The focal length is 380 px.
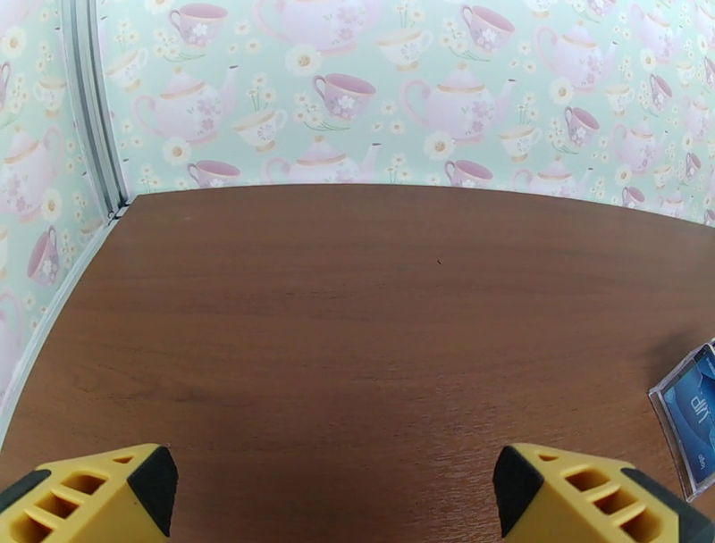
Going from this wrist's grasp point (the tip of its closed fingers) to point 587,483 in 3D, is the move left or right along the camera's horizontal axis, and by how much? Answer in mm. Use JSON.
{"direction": "right", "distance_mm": 57}

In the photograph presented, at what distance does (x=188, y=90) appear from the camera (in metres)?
0.339

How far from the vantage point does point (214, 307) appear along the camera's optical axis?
256mm

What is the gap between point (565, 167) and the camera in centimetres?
42.0

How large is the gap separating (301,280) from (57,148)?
0.952ft

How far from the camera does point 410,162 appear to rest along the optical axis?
1.365ft

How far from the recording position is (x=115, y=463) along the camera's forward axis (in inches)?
2.83

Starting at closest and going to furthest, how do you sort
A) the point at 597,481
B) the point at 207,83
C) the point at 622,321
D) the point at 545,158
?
the point at 597,481 → the point at 622,321 → the point at 207,83 → the point at 545,158

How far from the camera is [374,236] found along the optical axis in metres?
0.324

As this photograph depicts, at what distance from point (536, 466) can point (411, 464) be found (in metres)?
0.117

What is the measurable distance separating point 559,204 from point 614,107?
0.180 m

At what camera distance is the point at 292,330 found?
243mm

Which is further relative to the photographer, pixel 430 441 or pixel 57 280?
pixel 57 280

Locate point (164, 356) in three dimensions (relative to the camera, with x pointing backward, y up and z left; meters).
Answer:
(-0.223, -0.049, 0.116)

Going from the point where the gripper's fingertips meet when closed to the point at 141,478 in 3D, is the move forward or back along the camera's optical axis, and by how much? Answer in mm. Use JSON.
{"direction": "back", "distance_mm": 19}

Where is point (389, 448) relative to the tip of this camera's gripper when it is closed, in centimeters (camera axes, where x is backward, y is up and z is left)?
(-9.4, -4.0, -2.2)

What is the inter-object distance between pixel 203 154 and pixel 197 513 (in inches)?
14.20

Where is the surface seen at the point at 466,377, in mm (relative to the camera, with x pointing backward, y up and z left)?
(-218, -59, -77)

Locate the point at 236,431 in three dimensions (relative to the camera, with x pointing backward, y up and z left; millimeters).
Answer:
(-188, -82, 58)

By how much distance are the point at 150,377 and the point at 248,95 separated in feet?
0.966

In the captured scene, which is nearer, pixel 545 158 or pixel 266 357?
pixel 266 357

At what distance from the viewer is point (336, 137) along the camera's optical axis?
393 mm

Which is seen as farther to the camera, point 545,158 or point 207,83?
point 545,158

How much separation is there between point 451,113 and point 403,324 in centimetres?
26.4

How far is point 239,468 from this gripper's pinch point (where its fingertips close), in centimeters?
11.1

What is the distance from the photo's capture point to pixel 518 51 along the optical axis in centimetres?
32.4

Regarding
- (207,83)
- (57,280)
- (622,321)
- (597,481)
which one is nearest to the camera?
(597,481)
